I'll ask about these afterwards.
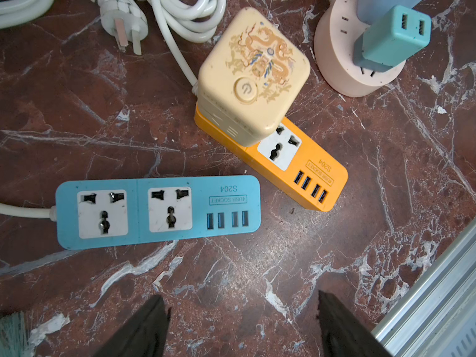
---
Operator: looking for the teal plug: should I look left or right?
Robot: right
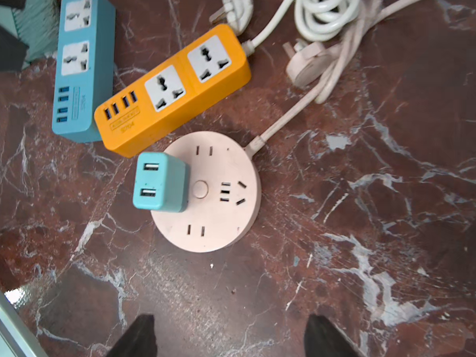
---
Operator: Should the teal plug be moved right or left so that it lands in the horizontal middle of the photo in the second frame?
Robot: right
